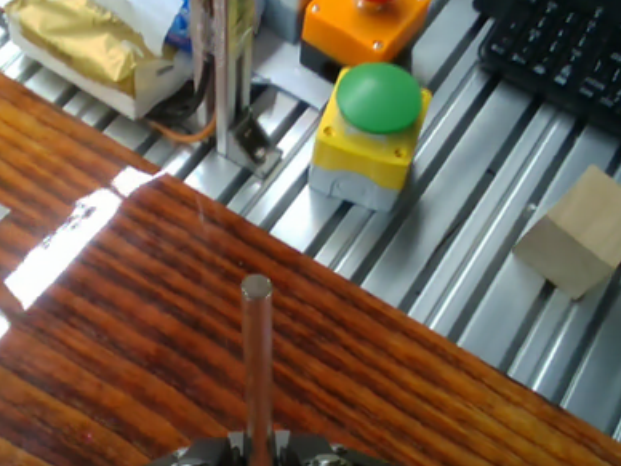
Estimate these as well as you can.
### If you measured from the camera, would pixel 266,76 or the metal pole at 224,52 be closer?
the metal pole at 224,52

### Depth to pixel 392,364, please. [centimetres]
about 50.4 centimetres

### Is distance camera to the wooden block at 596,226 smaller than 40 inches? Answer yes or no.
yes

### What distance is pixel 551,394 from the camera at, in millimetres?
about 508 millimetres

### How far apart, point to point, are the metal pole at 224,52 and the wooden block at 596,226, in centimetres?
about 27.9 centimetres

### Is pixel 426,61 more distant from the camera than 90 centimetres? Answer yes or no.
no

